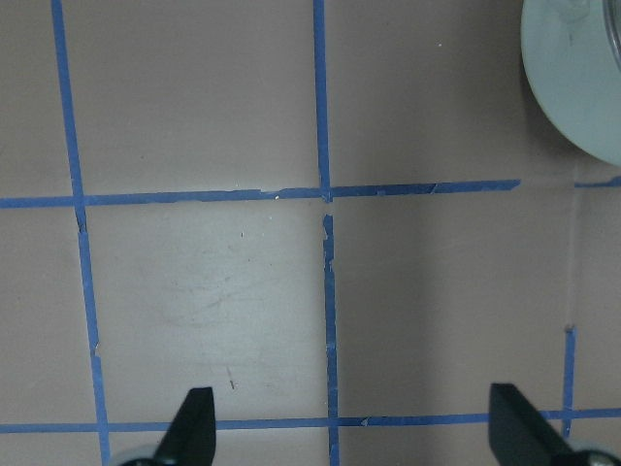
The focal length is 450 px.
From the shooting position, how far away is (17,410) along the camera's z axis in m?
0.46

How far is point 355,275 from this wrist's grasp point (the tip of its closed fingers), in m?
0.27

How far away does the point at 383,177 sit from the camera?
0.42 m

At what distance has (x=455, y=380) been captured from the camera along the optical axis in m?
0.45

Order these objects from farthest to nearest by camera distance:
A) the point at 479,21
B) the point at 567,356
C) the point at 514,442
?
the point at 567,356 > the point at 479,21 > the point at 514,442

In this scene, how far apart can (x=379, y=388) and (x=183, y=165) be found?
29.0 cm

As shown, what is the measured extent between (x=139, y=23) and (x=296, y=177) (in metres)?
0.20

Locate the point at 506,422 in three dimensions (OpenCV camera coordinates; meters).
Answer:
(0.057, 0.056, 0.132)

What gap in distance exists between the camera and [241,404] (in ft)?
1.49

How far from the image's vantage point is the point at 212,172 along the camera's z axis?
0.42m

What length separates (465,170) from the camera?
416mm

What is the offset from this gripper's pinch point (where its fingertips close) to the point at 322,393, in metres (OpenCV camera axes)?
(-0.004, 0.104, 0.291)

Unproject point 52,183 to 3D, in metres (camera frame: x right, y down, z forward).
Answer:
(-0.248, -0.046, 0.424)

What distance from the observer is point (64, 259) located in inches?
17.14

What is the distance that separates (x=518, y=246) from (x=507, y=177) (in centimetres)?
6.6

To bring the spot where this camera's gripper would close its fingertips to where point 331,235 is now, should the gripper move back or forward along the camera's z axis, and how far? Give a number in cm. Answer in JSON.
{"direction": "forward", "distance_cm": 26.7}

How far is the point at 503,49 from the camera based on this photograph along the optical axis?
400 mm

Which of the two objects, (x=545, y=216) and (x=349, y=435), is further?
(x=349, y=435)

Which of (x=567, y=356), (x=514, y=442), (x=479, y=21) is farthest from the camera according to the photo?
(x=567, y=356)

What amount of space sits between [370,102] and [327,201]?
0.10m

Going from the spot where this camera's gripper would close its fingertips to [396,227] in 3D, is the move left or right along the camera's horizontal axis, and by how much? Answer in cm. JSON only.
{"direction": "right", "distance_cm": 6.5}

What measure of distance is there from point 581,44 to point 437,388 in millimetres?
333

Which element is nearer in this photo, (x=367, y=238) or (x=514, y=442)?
(x=514, y=442)

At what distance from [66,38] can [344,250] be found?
32.0cm

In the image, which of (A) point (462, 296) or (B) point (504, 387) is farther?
(A) point (462, 296)

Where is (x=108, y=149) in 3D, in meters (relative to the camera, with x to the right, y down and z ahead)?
(-0.193, -0.077, 0.419)

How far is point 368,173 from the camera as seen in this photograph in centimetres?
41.8
